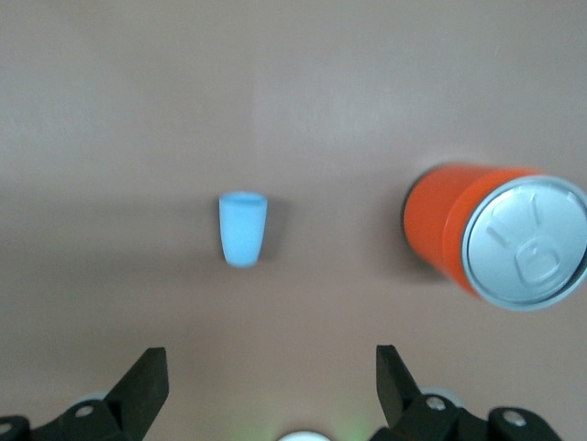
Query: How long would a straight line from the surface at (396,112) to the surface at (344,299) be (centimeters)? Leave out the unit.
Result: 33.1
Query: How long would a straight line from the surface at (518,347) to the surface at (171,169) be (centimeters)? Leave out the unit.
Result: 70.9
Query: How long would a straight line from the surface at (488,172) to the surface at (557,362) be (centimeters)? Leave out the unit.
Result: 46.3
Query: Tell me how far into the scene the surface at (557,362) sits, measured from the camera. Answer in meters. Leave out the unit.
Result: 0.673
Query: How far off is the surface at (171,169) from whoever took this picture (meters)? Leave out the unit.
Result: 0.585
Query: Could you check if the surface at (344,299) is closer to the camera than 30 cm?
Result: no
